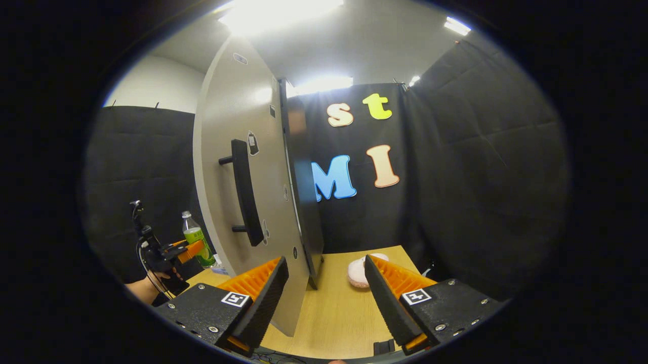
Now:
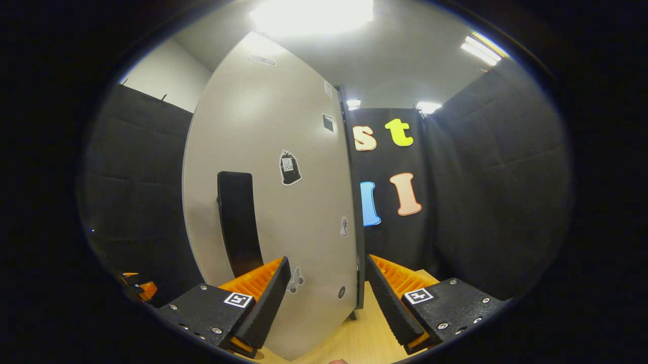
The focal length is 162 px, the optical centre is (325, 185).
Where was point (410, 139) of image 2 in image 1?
[388, 112]
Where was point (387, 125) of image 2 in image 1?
[364, 100]
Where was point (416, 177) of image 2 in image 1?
[394, 149]
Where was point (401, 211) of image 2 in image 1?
[377, 183]
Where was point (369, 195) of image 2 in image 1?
[345, 168]
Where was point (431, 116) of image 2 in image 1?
[411, 88]
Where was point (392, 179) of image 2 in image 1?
[368, 151]
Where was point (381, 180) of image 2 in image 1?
[357, 153]
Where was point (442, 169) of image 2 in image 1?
[421, 140]
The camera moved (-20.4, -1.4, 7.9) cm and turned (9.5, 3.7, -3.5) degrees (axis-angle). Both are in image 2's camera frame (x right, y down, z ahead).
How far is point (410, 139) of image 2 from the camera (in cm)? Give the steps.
Match in image 1: (388, 112)
Lens distortion: too large to triangulate
Depth by eye ≈ 104.4 cm
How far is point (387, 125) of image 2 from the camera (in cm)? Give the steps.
Match in image 1: (364, 100)
Lens distortion: too large to triangulate
Depth by eye ≈ 110.3 cm
